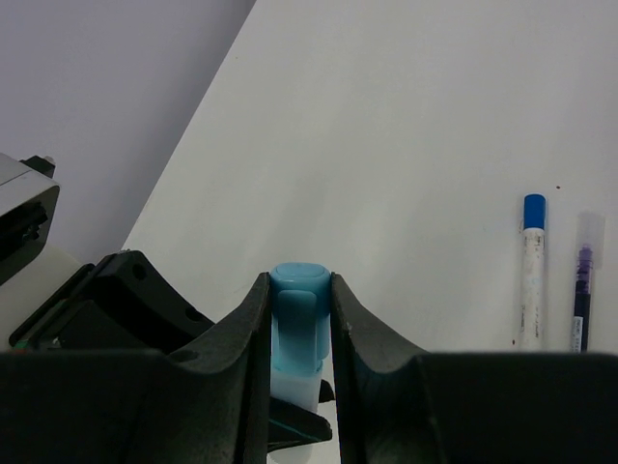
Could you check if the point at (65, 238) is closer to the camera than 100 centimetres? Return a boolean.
true

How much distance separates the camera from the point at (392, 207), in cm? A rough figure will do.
Its depth is about 39 centimetres.

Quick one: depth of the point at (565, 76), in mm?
I'd estimate 354 millimetres.

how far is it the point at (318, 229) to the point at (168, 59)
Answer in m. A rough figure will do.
Estimated: 0.45 metres.

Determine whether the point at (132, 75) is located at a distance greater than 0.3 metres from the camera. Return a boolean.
true

